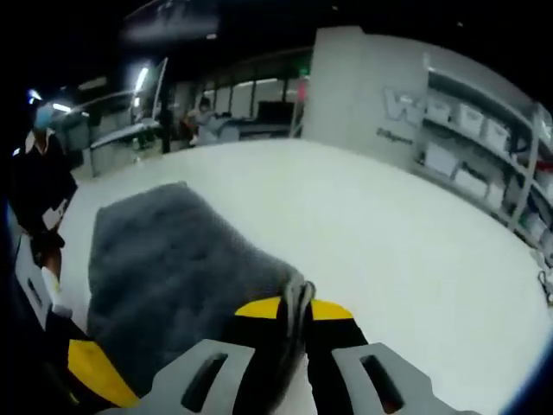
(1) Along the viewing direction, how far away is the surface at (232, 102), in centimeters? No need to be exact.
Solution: The depth of the surface at (232, 102) is 422cm.
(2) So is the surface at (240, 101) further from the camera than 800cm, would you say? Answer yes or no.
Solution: No
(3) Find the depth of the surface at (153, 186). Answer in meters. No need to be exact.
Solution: The surface at (153, 186) sits 0.33m from the camera.
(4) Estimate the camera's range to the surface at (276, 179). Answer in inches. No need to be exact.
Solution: Along the camera's viewing axis, the surface at (276, 179) is 16in out.
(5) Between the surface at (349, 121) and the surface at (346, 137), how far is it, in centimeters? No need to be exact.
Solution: The surface at (346, 137) and the surface at (349, 121) sit about 28cm from each other.
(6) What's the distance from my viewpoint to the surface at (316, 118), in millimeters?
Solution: The estimated depth of the surface at (316, 118) from the camera is 2749mm.
